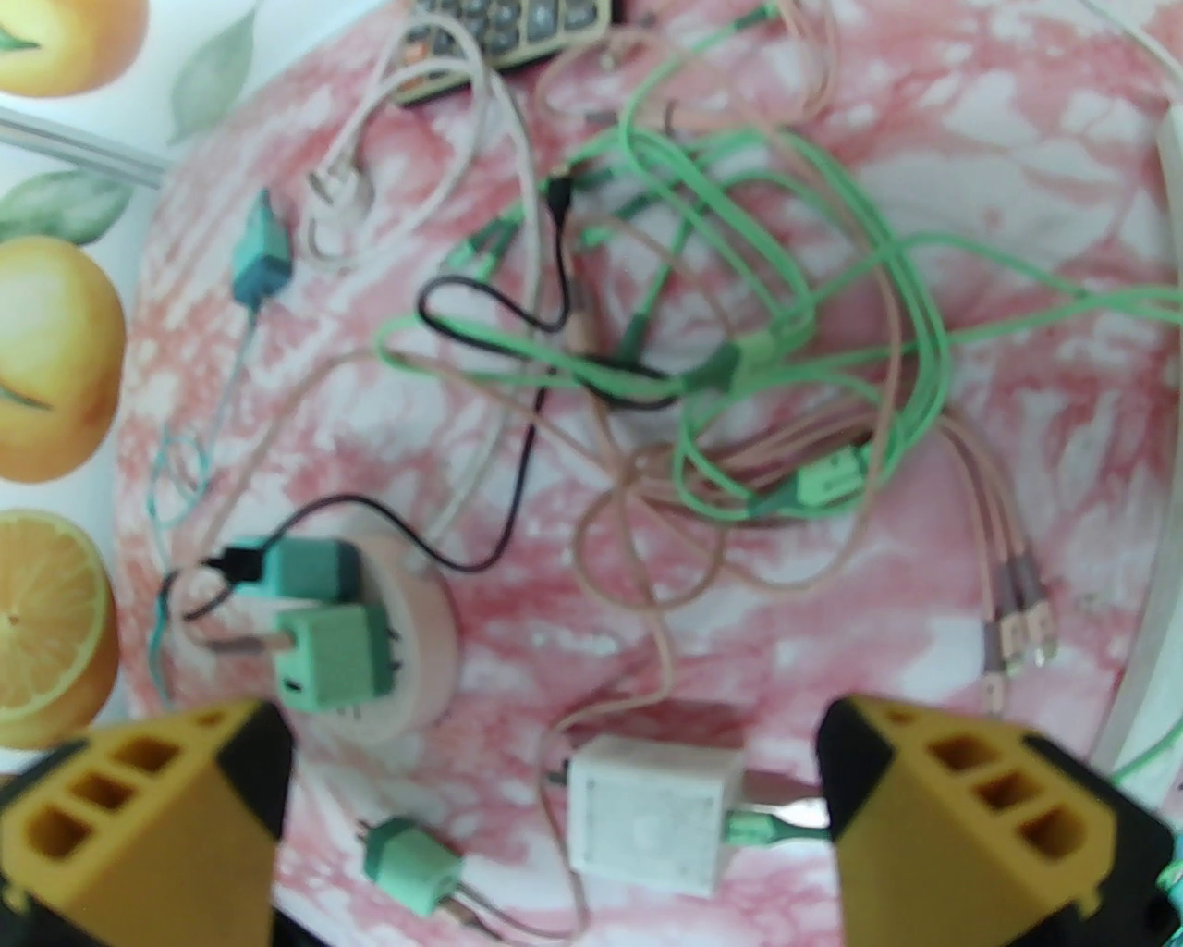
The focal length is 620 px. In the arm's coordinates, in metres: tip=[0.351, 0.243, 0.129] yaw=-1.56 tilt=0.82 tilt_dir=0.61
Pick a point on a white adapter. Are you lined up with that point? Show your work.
White adapter: at (647, 815)
Spot straight below the gripper: (753, 642)
Error right in the image ≈ -0.027 m
Error up in the image ≈ -0.059 m
Image right, in the arm's axes = (cos(yaw), sin(yaw)) = (cos(-1.56), sin(-1.56)) = (0.011, -1.000)
Image up, in the arm's axes = (-sin(yaw), cos(yaw)) = (1.000, 0.011)
Move = error right × image right + error up × image up = -0.027 × (0.011, -1.000) + (-0.059) × (1.000, 0.011) = (-0.059, 0.026) m
Goal = tip + move = (0.351, 0.243) + (-0.059, 0.026) = (0.292, 0.269) m
Length of the move = √((-0.059)² + 0.026²) = 0.064 m
Lined up (within 0.02 m)? 0.064 ≥ 0.02, so no
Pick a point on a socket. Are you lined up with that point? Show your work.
Socket: at (416, 648)
Spot straight below the gripper: (753, 642)
Error right in the image ≈ -0.129 m
Error up in the image ≈ -0.008 m
Image right, in the arm's axes = (cos(yaw), sin(yaw)) = (cos(-1.56), sin(-1.56)) = (0.011, -1.000)
Image up, in the arm's axes = (-sin(yaw), cos(yaw)) = (1.000, 0.011)
Move = error right × image right + error up × image up = -0.129 × (0.011, -1.000) + (-0.008) × (1.000, 0.011) = (-0.009, 0.129) m
Goal = tip + move = (0.351, 0.243) + (-0.009, 0.129) = (0.342, 0.372) m
Length of the move = √((-0.009)² + 0.129²) = 0.129 m
Lined up (within 0.02 m)? 0.129 ≥ 0.02, so no
